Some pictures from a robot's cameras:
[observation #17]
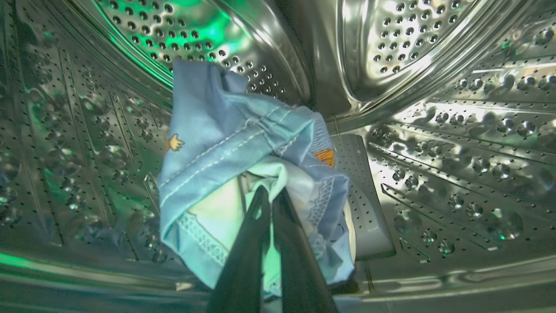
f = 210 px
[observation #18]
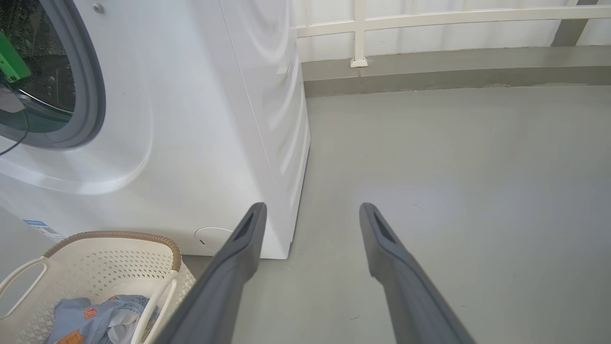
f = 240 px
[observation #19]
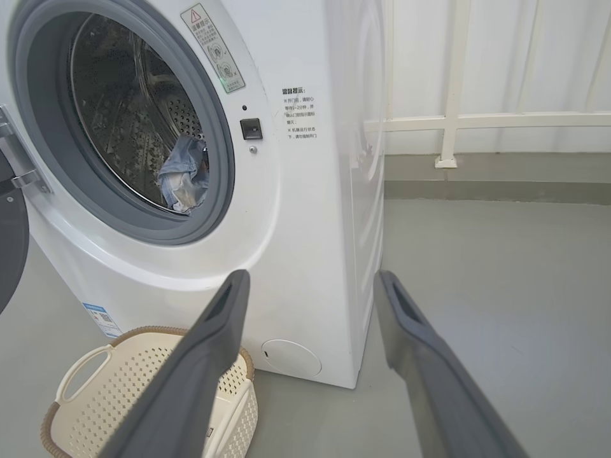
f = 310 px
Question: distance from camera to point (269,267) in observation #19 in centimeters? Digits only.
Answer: 39.3

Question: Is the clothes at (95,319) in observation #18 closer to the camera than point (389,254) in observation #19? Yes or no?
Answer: Yes.

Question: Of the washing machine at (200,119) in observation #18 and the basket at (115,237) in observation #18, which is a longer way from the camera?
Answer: basket

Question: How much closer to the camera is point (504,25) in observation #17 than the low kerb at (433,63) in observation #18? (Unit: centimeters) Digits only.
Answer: 66.3

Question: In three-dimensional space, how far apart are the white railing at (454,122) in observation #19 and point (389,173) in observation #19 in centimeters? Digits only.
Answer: 23.6

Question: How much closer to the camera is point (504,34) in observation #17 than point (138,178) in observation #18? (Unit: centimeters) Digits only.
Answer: 11.5

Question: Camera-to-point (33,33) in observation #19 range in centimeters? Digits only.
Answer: 32.8

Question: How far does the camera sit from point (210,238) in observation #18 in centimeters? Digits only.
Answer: 39.7

